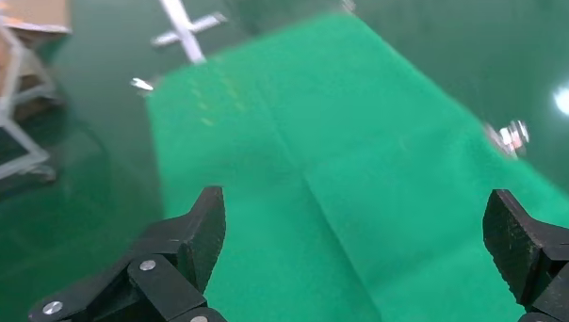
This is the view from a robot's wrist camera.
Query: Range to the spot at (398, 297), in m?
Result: 0.574 m.
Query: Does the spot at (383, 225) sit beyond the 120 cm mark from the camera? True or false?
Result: False
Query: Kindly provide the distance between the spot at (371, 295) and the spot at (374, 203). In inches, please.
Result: approx 6.7 in
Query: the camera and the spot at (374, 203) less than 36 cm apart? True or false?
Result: False
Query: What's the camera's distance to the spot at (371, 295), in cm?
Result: It's about 59.4 cm away.
